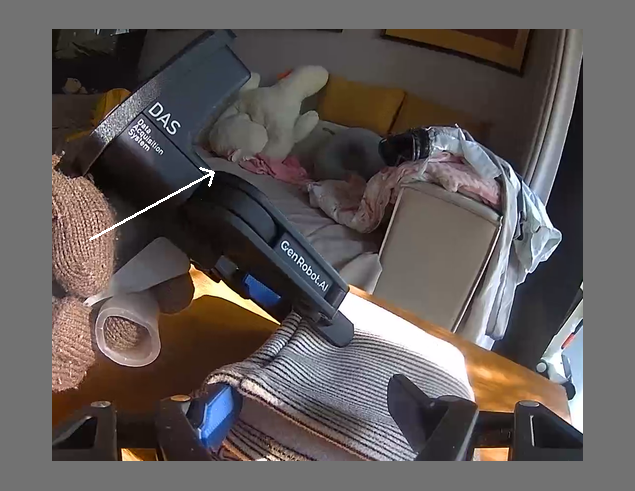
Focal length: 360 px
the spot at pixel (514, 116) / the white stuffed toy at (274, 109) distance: 1.03 metres
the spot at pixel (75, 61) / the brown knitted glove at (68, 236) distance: 2.82 metres
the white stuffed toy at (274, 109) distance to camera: 1.50 metres
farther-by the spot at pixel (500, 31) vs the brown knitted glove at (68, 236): 1.16 metres
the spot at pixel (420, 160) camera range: 0.80 metres
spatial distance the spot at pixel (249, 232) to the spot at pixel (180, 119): 0.06 metres
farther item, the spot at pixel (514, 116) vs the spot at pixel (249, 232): The spot at pixel (514, 116)
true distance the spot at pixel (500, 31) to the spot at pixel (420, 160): 1.07 metres
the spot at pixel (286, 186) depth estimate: 1.25 metres
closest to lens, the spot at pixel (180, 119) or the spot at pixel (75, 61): The spot at pixel (180, 119)
